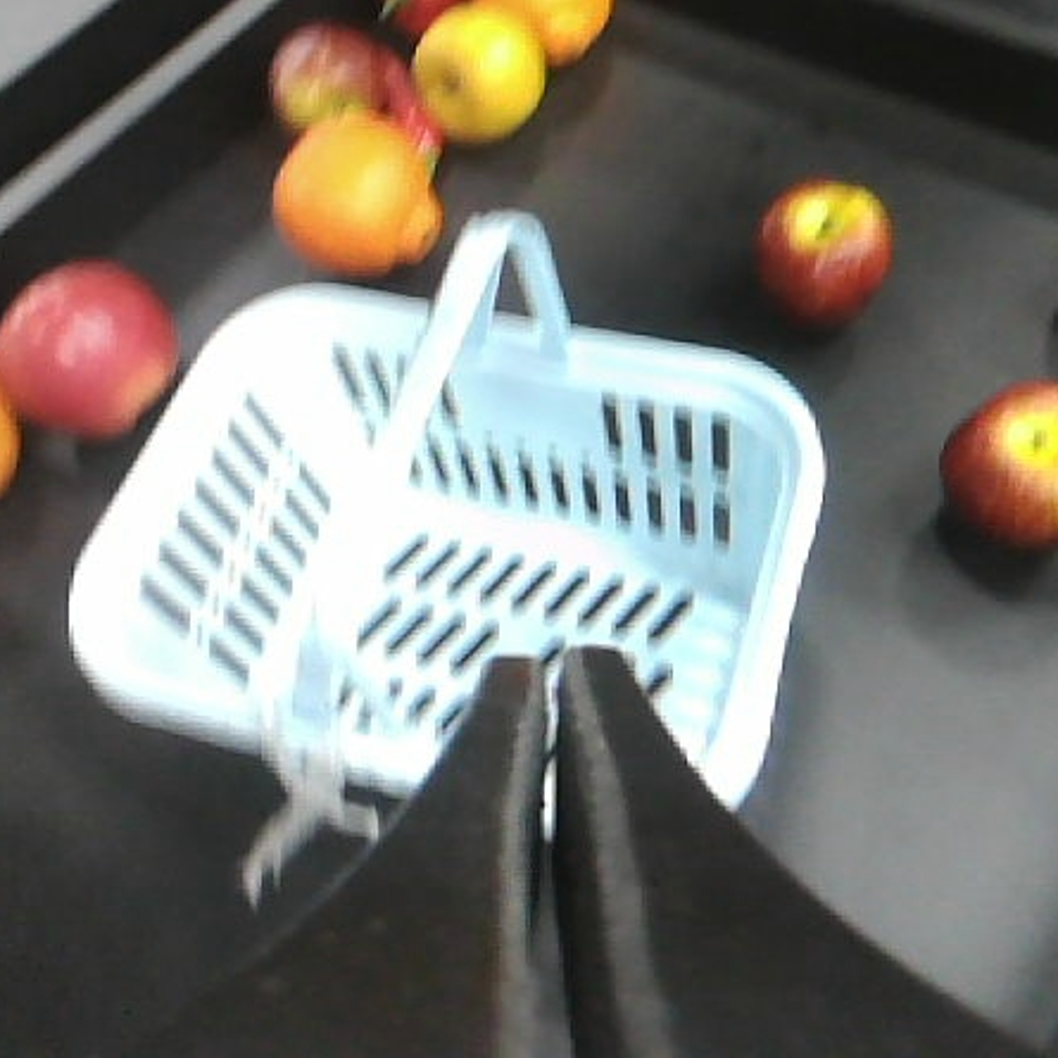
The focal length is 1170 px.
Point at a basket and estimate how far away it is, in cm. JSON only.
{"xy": [452, 481], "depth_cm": 60.7}
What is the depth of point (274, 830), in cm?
54.4
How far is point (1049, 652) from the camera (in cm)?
54.4
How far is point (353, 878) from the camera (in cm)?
7.6
